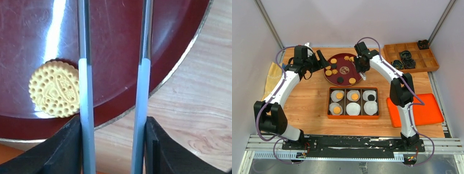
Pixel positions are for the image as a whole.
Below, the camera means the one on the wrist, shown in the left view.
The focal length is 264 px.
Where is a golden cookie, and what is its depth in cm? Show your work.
Pixel: (53, 89)
Opposite edges: (52, 60), (54, 116)
Apparent size = √((54 − 52)² + (116 − 60)²) = 56 px
True size ≈ 4.9 cm
Depth = focal length × true size ÷ apparent size = 264 × 4.9 ÷ 56 = 23.1 cm
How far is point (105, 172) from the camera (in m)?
0.260
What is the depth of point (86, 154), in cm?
12.8
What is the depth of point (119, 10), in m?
0.203
